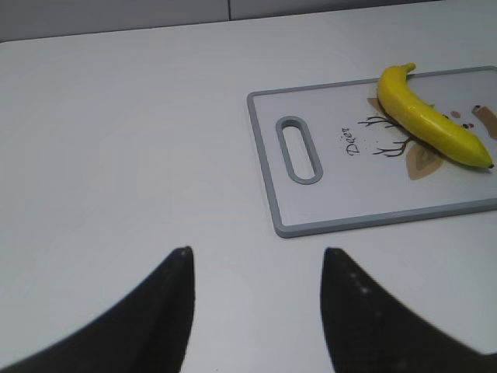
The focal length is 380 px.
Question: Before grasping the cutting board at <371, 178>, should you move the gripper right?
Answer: yep

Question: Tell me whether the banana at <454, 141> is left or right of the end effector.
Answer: My answer: right.

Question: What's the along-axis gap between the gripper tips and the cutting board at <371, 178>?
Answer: It's 29.5 cm.

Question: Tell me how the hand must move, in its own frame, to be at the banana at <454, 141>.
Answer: The gripper should go 21.5 cm right, 3.9 cm down and 29.9 cm forward.

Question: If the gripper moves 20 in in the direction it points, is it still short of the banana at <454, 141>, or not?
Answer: nope

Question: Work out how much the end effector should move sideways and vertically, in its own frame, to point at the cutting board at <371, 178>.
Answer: Go 13.0 cm right and 8.0 cm down.

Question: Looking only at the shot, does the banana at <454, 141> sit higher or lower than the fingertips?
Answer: The banana at <454, 141> is higher in the shot.

